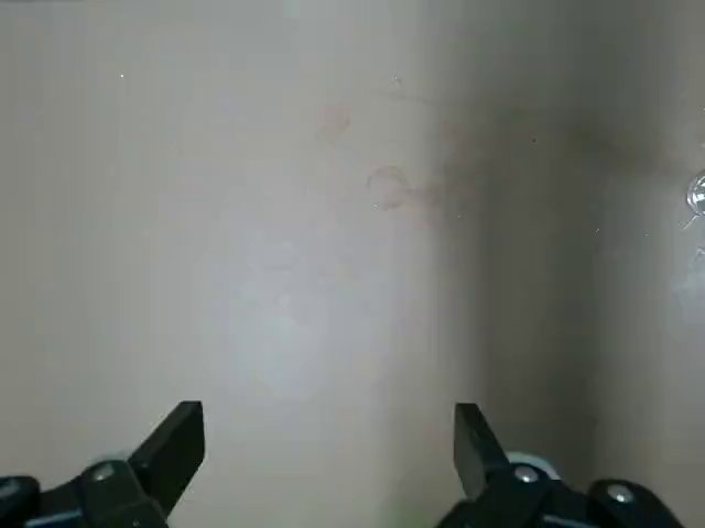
Tell me how far into the scene the spot at column 386, row 63 sits, measured from the camera. Answer in cm. Just the number.

54.7

Give the 3D distance separating the spot at column 174, row 472 and the spot at column 555, row 465. Answer in cm. Just the number.

65.0

Checking: how far is the spot at column 194, row 246 from the spot at column 354, row 383? Answer in cm. Just the number.

29.8

Please report the distance between the lens and the spot at column 555, row 465. Answer in cm. Just the number.

62.0

For this photo, is the spot at column 331, row 55 or the spot at column 174, row 472 closer to the camera?

spot at column 174, row 472

distance camera the spot at column 194, row 246
Answer in cm. Just the number.

59.7

